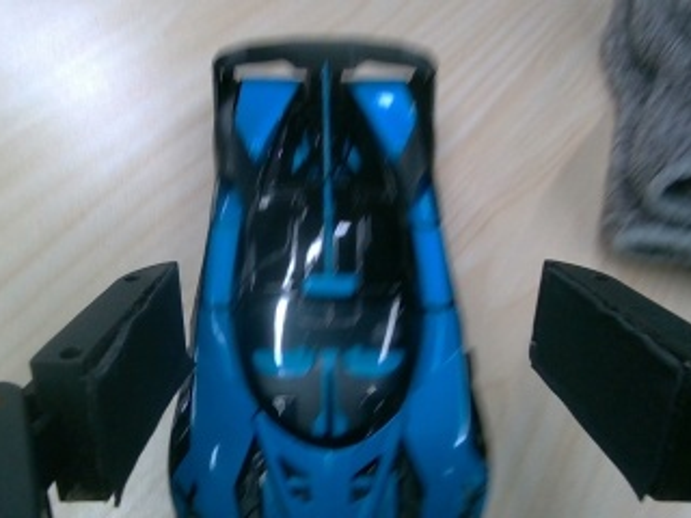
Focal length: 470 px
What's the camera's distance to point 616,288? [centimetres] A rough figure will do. approximately 8 cm
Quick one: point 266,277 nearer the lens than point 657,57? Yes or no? yes
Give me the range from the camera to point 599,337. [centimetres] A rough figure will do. approximately 8 cm
